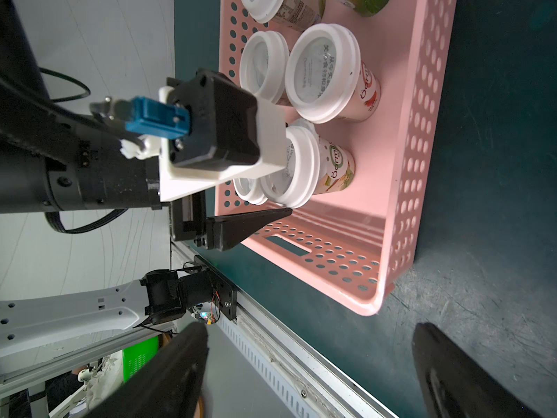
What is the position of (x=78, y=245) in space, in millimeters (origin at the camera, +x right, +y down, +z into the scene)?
(-483, 83, 637)

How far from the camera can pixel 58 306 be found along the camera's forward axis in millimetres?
373

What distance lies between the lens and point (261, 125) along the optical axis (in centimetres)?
12.0

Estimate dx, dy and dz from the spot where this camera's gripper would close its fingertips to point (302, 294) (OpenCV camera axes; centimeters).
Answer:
(2.4, 6.2, 23.2)

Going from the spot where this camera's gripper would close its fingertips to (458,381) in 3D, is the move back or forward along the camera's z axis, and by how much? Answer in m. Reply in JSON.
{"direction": "back", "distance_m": 0.029}

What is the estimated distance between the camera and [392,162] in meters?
0.219

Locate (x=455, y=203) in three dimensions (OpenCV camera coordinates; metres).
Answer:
(0.148, -0.004, 0.180)

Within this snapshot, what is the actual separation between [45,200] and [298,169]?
0.172 m

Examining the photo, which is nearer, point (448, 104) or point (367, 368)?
point (448, 104)

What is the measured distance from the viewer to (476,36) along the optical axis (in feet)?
0.537

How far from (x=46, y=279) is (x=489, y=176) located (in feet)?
2.789

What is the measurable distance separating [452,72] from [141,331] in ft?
3.048

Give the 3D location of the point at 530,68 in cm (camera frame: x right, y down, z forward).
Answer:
(17.5, -9.1, 14.1)

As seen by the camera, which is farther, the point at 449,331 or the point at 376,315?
the point at 376,315

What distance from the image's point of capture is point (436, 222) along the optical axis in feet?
0.628

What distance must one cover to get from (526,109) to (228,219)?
0.229m

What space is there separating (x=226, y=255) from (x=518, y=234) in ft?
1.466

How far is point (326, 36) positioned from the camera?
185mm

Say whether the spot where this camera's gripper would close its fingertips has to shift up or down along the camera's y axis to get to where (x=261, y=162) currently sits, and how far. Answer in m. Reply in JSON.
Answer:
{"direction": "up", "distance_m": 0.071}

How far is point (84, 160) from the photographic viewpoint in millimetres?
166

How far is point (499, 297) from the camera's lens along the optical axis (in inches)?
6.33

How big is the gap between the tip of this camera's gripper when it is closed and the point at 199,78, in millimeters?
119

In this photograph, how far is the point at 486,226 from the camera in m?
0.165

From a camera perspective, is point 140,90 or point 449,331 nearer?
point 449,331

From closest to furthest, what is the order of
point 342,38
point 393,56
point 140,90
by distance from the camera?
point 342,38, point 393,56, point 140,90

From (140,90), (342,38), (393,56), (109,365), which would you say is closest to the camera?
(342,38)

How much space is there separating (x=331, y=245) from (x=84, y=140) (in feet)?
0.719
